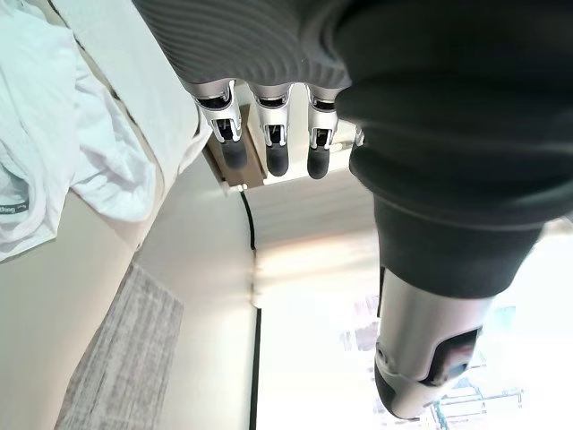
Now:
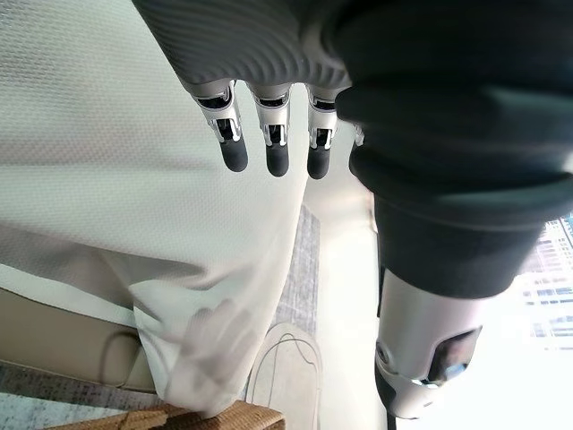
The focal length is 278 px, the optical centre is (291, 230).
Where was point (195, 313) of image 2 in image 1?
out of view
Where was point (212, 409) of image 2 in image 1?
out of view
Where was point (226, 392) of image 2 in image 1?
out of view
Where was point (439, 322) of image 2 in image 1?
on the gripper
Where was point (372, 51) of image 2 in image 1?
on the gripper
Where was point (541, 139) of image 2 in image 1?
on the gripper
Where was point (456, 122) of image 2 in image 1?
on the gripper
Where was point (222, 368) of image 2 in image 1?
out of view
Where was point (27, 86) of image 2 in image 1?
out of view
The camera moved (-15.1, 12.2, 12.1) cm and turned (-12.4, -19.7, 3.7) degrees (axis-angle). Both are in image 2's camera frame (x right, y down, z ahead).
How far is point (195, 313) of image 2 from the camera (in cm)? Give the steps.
In image 1: out of view, so can't triangulate
Estimated depth ~ 26.2 cm
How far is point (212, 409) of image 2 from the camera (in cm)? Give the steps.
In image 1: out of view, so can't triangulate
Estimated depth ~ 40.5 cm
